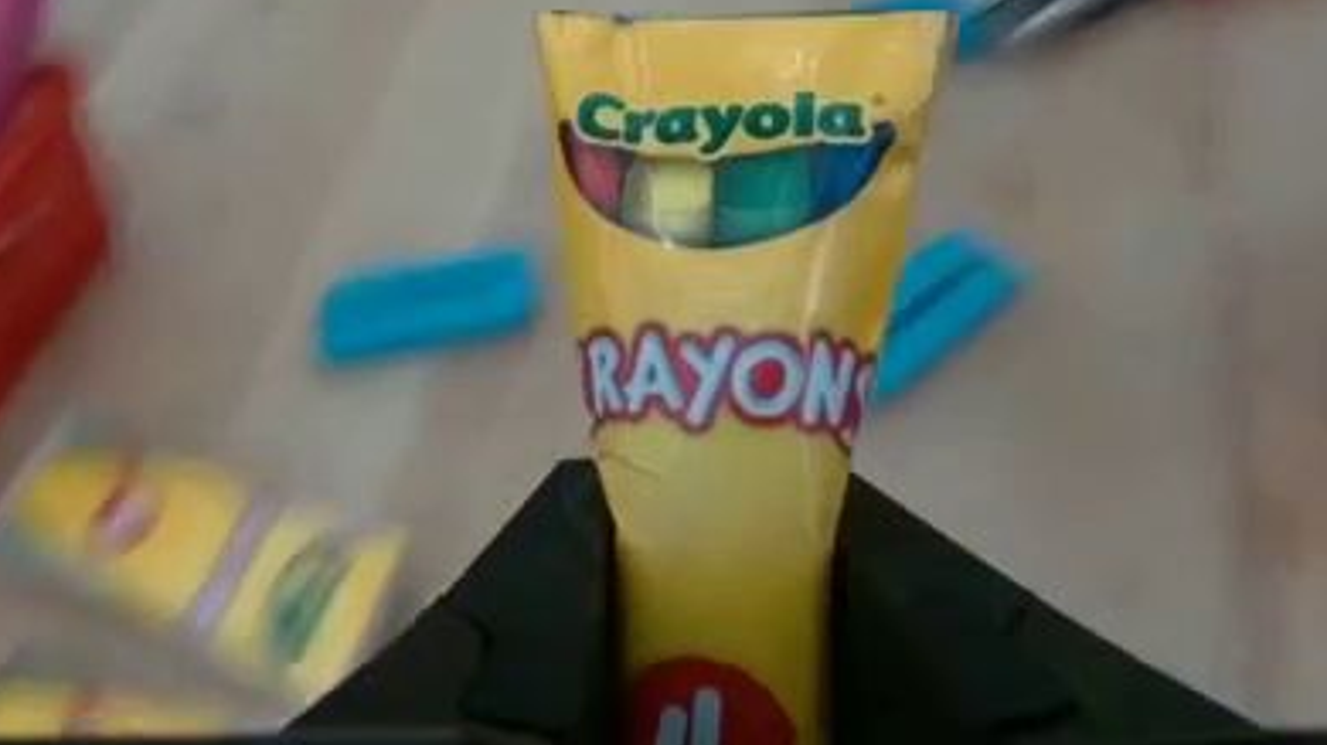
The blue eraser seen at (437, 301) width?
0.9 inches
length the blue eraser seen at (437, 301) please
2.1 inches
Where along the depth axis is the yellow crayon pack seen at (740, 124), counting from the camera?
3.2 inches
